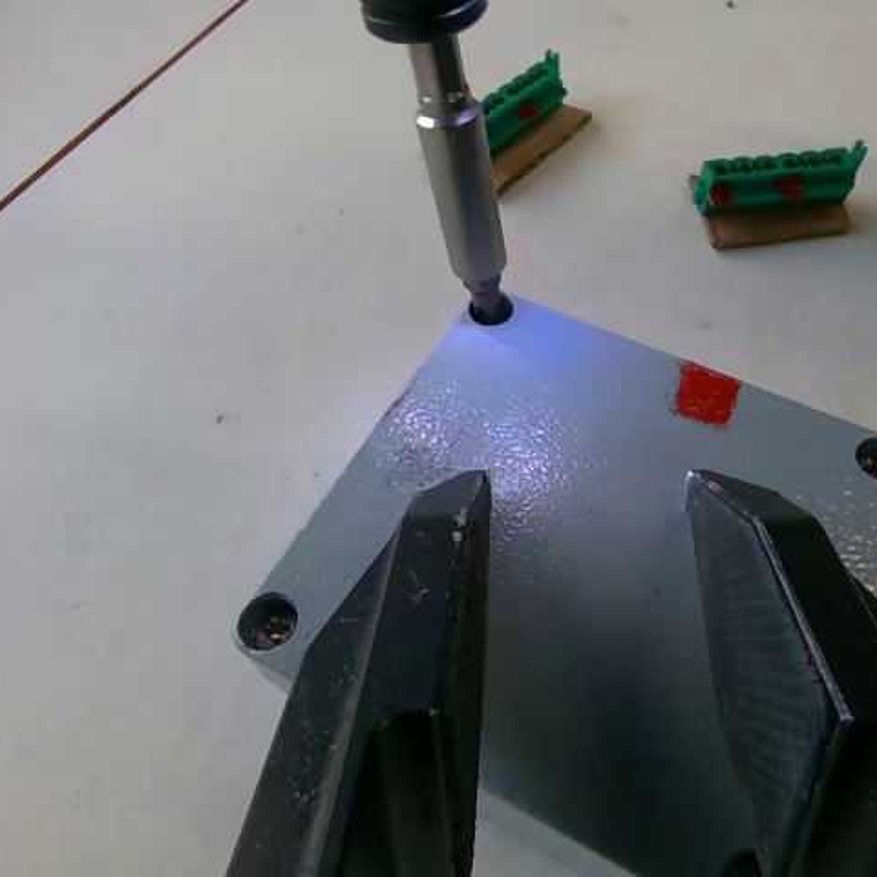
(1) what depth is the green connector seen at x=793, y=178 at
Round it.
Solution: Estimated at 20 cm.
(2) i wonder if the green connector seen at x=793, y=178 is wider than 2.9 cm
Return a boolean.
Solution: False
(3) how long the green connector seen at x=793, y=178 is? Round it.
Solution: Around 5 cm long.
